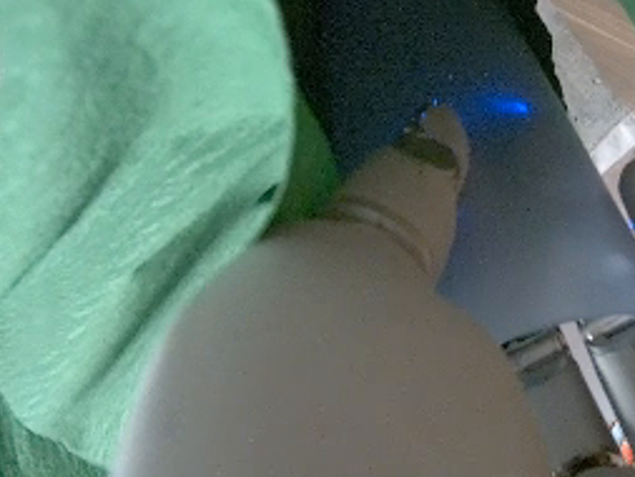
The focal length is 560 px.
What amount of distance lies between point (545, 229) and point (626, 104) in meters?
0.808

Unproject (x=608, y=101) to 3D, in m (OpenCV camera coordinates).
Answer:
(0.439, -0.200, 0.802)

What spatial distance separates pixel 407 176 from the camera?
9.2cm

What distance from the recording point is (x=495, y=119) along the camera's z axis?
0.128 m

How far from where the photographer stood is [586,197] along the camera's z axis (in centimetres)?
11.3

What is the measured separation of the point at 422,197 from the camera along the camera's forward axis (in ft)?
0.294

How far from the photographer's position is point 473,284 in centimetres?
10.5

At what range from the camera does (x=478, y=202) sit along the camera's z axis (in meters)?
0.116

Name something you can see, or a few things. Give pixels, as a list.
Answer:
- gray roll (455, 89)

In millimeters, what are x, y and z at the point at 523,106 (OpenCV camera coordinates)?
(49, -29, 130)

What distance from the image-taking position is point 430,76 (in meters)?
0.144

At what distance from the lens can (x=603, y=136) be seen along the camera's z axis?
0.812m
